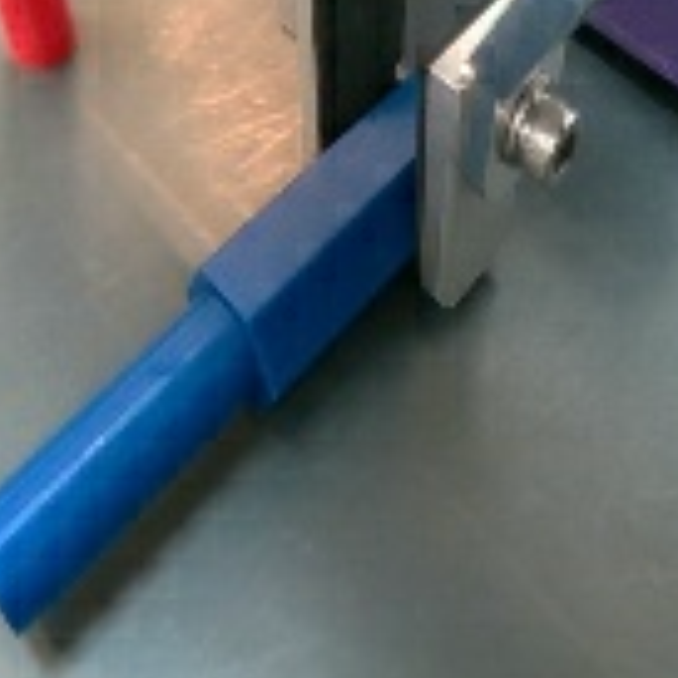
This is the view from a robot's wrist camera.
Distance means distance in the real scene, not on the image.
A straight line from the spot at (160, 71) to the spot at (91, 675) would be one hundred four millimetres long.
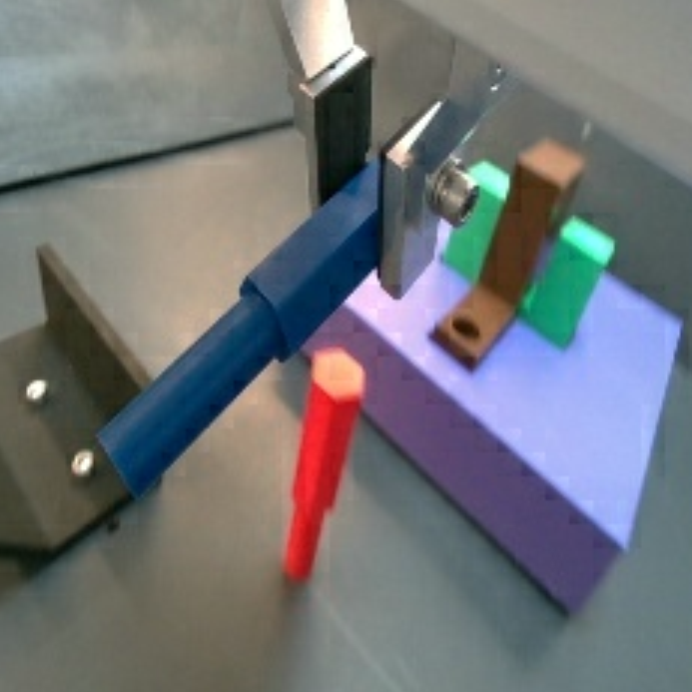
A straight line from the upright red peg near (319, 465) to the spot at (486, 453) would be one hundred twelve millimetres long.
